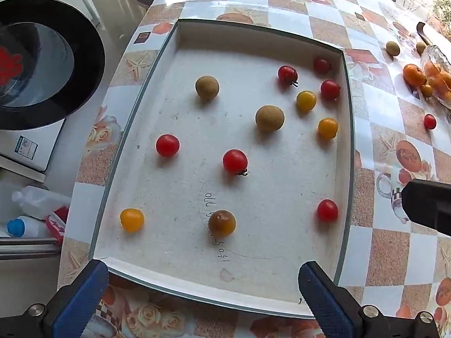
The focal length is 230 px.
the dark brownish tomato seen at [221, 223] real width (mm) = 24
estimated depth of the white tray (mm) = 215
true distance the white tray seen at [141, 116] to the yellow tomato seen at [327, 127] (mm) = 187
